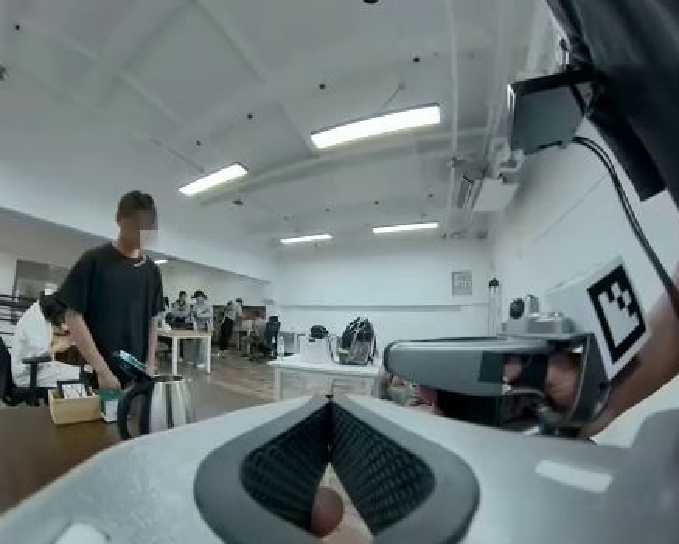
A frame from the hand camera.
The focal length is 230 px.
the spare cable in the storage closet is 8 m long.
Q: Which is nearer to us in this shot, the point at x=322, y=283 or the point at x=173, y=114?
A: Should be the point at x=173, y=114.
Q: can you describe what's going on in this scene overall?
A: it's a big white room with long ceiling lights, seen from just behind a pair of dark gripper jaws. someone in a black t-shirt stands by a table on the left, and more people are around tables further back. a second gripper with a black and white marker is on the right.
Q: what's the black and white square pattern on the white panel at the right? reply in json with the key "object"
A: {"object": "fiducial marker"}
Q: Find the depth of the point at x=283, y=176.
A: Roughly 12.5 feet from the viewpoint.
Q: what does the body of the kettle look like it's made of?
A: it looks like shiny metal, probably stainless steel.
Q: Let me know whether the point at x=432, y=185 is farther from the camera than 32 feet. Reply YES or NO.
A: NO
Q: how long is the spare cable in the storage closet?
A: the spare cable is 8 m long.
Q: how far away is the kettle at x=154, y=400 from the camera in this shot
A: It's about 1.5 feet away.
